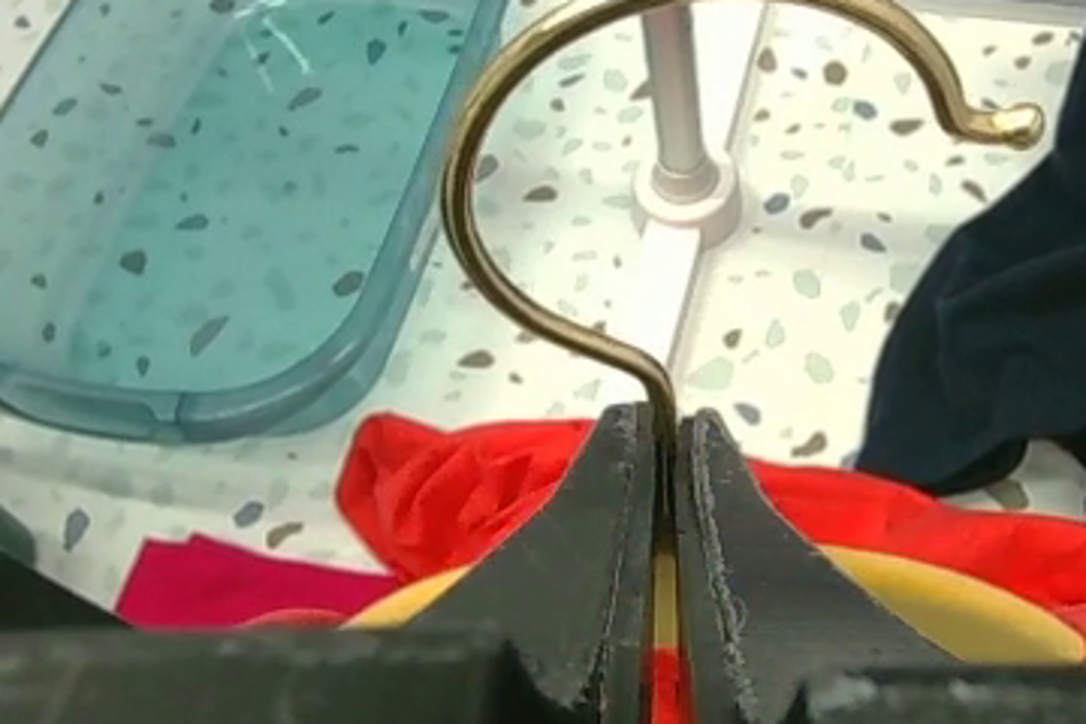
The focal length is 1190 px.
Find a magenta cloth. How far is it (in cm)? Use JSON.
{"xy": [185, 583], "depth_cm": 53.8}
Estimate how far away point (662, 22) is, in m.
0.522
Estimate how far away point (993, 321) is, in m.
0.535
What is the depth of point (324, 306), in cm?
64.1
